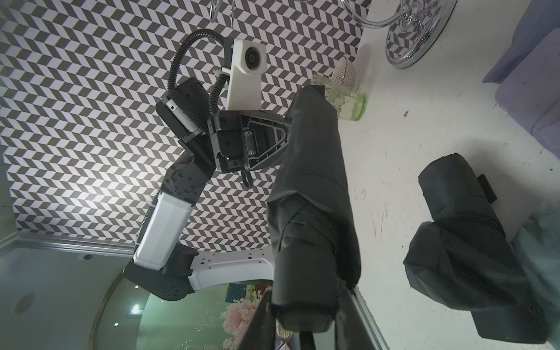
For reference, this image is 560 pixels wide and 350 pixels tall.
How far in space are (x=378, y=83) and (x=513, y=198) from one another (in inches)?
12.98

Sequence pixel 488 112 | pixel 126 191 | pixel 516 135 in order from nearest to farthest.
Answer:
pixel 516 135, pixel 488 112, pixel 126 191

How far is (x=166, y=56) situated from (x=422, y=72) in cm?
59.9

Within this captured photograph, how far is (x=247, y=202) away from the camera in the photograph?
73.1 cm

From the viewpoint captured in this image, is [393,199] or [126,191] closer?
[393,199]

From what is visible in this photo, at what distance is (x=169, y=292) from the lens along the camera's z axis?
0.396m

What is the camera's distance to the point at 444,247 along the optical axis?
145 millimetres

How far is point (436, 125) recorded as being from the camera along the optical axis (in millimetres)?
272

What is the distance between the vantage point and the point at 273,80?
62.4cm

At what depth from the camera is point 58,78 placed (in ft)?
1.814

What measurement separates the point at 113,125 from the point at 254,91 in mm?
549

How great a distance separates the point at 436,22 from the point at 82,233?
106.5 cm

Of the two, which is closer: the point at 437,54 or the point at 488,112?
the point at 488,112

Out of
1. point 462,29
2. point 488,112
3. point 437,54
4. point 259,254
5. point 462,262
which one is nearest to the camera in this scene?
point 462,262

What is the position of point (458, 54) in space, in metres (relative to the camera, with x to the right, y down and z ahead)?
(0.239, -0.152, 0.261)

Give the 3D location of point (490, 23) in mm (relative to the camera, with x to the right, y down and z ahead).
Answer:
(248, -167, 227)

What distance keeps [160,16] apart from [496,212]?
0.738 metres

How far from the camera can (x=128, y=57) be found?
1.813 feet

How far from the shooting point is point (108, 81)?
566 millimetres

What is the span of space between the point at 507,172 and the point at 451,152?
0.213 feet

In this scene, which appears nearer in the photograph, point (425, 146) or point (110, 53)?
point (425, 146)

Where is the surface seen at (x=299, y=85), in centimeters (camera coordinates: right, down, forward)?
(6.6, -26.3, 63.9)

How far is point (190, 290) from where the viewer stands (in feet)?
1.348
